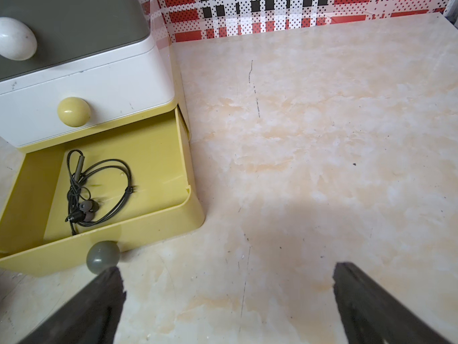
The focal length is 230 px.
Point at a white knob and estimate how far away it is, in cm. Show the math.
Position in the image: (9, 35)
Edge pixels: (2, 55), (19, 21)
Size in pixels = sqrt((19 - 2)^2 + (55 - 21)^2) = 38 px
Physical size ≈ 2.8 cm
Distance from the camera = focal length * physical size / size in pixels = 230 * 2.8 / 38 = 16.9 cm
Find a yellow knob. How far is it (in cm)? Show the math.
Position in the image: (74, 110)
Edge pixels: (74, 97), (74, 126)
Size in pixels = 126 - 97 = 29 px
Physical size ≈ 2.8 cm
Distance from the camera = focal length * physical size / size in pixels = 230 * 2.8 / 29 = 22.2 cm
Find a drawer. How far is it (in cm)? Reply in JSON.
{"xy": [125, 87], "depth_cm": 24.0}
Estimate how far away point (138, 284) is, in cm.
23.1
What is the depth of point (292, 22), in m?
0.51
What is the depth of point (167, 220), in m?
0.22
